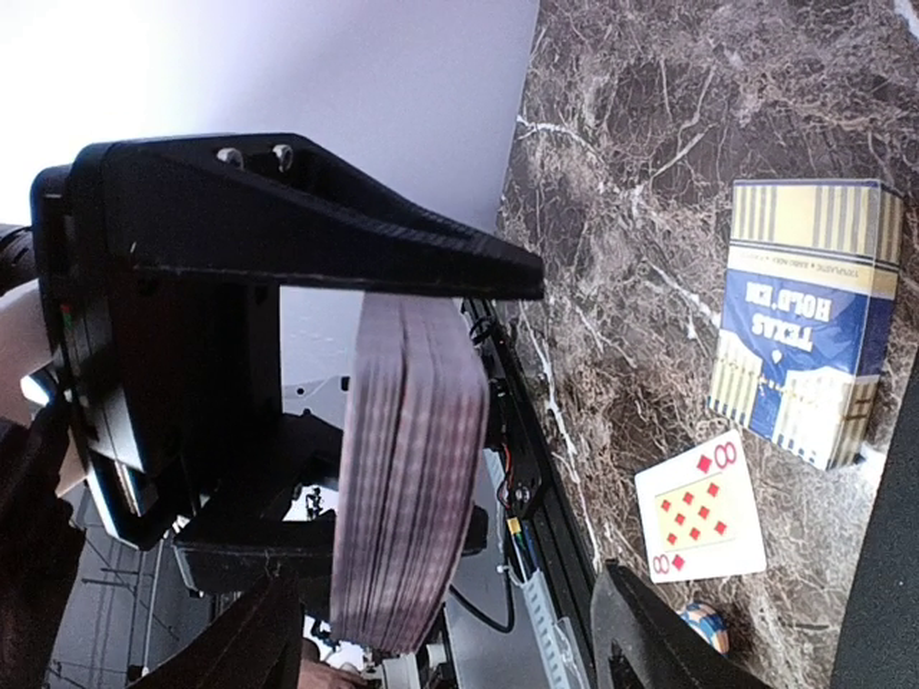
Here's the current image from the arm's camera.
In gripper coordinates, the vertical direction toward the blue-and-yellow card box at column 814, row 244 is up.
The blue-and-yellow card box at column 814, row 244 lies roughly 14.7 cm from the fingertips.
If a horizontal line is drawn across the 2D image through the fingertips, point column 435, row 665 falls below it.
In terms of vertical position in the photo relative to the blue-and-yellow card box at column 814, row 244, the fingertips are further down.
